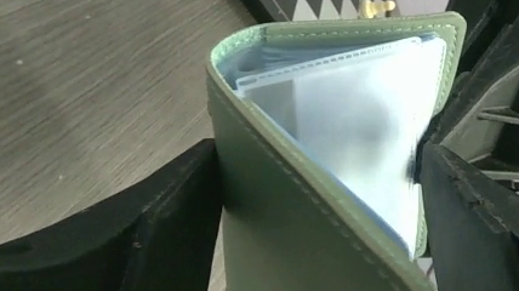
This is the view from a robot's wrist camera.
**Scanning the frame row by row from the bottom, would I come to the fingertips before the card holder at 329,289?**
No.

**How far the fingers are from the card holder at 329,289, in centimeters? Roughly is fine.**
5 centimeters.

